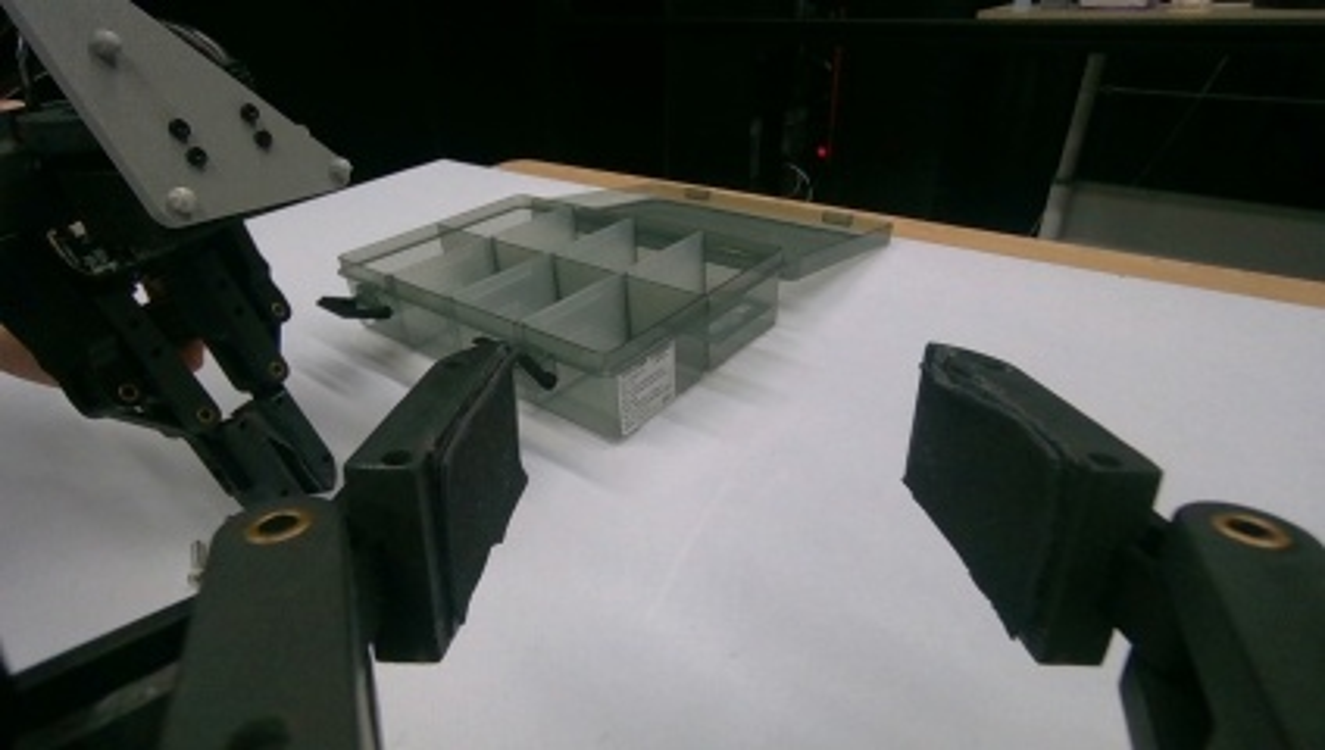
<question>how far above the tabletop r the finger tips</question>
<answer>10.0 centimetres.</answer>
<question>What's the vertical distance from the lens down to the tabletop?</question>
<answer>16.4 centimetres.</answer>
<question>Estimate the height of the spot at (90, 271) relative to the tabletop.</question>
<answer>10.0 centimetres.</answer>
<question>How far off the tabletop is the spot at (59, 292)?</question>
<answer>9.6 centimetres.</answer>
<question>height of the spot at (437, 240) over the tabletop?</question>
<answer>3.3 centimetres.</answer>
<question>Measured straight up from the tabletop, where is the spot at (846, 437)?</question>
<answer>0.0 centimetres.</answer>
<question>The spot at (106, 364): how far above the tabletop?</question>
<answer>7.5 centimetres.</answer>
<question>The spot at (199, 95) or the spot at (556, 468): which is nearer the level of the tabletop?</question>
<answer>The spot at (556, 468).</answer>
